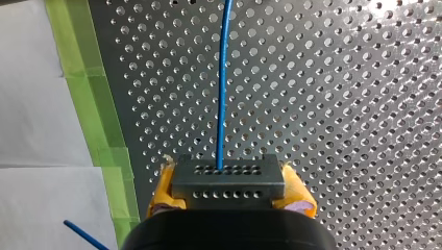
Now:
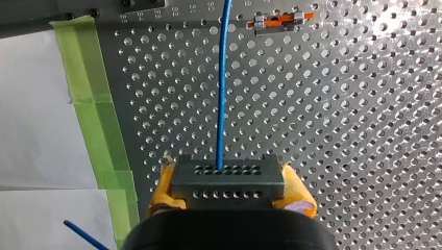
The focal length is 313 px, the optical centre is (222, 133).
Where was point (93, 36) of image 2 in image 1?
[84, 6]
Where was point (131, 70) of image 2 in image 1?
[125, 41]
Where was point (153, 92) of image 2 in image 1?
[148, 64]
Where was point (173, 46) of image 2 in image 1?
[168, 15]
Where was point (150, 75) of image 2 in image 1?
[144, 46]
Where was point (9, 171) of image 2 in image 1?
[2, 148]
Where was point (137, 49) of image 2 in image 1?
[130, 19]
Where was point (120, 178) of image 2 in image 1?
[115, 156]
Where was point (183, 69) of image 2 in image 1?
[179, 40]
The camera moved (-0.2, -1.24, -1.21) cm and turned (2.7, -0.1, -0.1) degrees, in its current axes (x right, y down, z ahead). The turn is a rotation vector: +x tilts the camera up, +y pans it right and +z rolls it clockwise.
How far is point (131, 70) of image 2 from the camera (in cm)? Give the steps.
In image 1: (125, 41)
Lens distortion: small
Corrected for the turn = (125, 41) rotated by (-2.7, 0.1, 0.1) degrees = (127, 57)
Disparity in y = 57 - 70 = -13 px
Pixels from centre = 57 - 133 = -76 px
Depth = (focal length * move down - pixels from centre * move ahead) / disparity = (313 * (-1.24) - (-76) * (-1.21)) / (-13) = (-388.12 - 91.96) / (-13) = -480.08 / (-13) = 36.9 cm
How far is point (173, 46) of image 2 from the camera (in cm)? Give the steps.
In image 1: (168, 15)
Lens distortion: small
Corrected for the turn = (168, 15) rotated by (-2.7, 0.1, 0.1) degrees = (170, 32)
Disparity in y = 32 - 46 = -14 px
Pixels from centre = 32 - 133 = -101 px
Depth = (focal length * move down - pixels from centre * move ahead) / disparity = (313 * (-1.24) - (-101) * (-1.21)) / (-14) = (-388.12 - 122.21) / (-14) = -510.33 / (-14) = 36.5 cm
